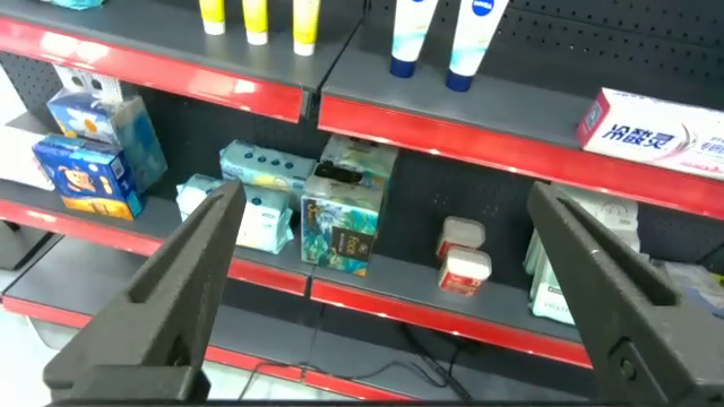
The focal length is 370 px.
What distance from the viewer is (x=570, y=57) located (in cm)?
61.3

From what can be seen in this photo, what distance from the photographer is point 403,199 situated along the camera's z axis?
2.985 ft

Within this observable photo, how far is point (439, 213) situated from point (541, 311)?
310 mm

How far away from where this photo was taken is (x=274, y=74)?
44.5 centimetres

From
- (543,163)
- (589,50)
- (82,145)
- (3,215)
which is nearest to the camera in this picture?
(543,163)

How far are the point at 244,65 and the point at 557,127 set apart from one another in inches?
15.33

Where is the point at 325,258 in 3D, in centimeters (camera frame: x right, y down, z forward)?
(-7.4, 9.5, 71.3)

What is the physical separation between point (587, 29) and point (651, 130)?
28.1cm

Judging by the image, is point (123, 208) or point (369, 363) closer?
point (123, 208)

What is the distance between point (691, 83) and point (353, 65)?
0.559m

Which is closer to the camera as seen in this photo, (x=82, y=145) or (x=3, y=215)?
(x=82, y=145)

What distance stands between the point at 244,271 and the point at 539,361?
0.855 meters

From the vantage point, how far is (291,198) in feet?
2.551

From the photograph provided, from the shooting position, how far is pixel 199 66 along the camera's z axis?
44.3cm

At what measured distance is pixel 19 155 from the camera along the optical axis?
734 millimetres

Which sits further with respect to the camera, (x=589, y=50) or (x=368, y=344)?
(x=368, y=344)

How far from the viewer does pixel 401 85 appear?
47.6 cm

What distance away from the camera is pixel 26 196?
0.767m

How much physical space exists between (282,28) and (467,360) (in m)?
0.939

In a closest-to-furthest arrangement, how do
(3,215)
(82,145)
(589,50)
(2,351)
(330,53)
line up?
(330,53) < (589,50) < (82,145) < (3,215) < (2,351)

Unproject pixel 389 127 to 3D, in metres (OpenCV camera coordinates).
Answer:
(0.031, -0.098, 0.440)

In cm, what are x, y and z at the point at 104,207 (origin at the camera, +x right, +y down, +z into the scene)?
(-51.9, -0.4, 73.2)

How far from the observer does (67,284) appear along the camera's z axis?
3.365ft
